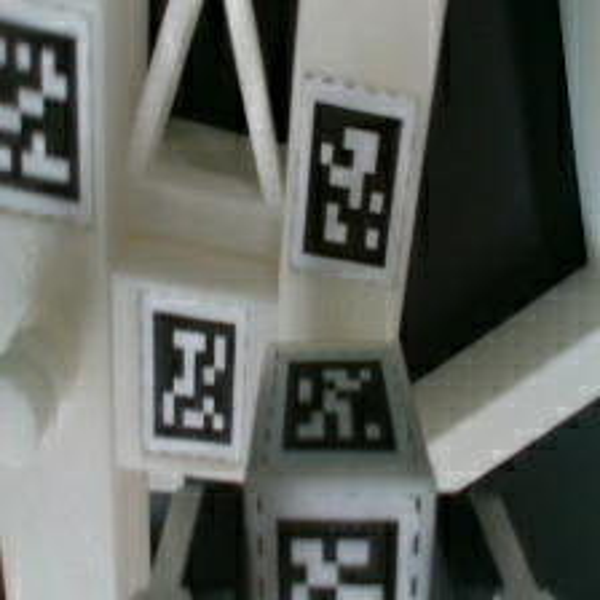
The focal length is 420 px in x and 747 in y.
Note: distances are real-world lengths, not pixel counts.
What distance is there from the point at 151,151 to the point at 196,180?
0.036ft

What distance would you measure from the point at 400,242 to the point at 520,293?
148 millimetres

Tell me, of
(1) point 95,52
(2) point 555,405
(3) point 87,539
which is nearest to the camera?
(1) point 95,52

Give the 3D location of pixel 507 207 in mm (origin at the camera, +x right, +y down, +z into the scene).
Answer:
(97, -24, 203)

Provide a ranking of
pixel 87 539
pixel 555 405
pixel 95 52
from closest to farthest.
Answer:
pixel 95 52 < pixel 87 539 < pixel 555 405

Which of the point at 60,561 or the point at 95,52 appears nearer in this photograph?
the point at 95,52

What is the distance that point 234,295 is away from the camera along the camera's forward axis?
3.83 inches

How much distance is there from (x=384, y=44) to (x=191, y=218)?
1.94 inches

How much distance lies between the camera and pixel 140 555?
134 mm

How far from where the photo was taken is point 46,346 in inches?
3.59

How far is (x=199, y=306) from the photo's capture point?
0.098 metres

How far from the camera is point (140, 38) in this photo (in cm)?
10.7

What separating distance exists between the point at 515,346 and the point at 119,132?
0.186 metres

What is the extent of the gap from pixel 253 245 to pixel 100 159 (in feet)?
0.113

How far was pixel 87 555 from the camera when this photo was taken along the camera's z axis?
109 mm

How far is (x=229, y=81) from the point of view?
181 millimetres

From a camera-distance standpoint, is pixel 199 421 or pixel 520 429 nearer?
pixel 199 421

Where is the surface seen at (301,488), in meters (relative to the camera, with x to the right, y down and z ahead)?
(0.000, 0.016, 0.063)

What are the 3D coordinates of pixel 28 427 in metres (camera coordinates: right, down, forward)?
(-0.056, 0.015, 0.086)

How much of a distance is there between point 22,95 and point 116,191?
0.81 inches

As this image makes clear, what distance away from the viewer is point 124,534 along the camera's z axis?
117mm

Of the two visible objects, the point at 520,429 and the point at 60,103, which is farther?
the point at 520,429

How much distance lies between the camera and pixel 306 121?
0.292 ft
